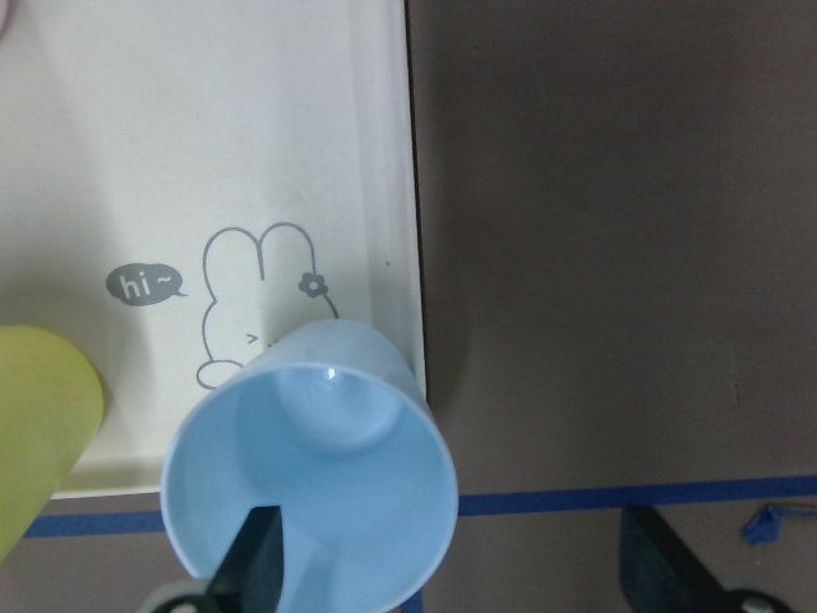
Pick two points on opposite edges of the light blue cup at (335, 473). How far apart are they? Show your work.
True size ≈ 7.6 cm
Edge pixels: (176, 553), (434, 424)
Apparent size = √((434 - 176)² + (553 - 424)²) = 288 px
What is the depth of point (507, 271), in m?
0.227
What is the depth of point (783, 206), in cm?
22.4
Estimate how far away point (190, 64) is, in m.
0.205
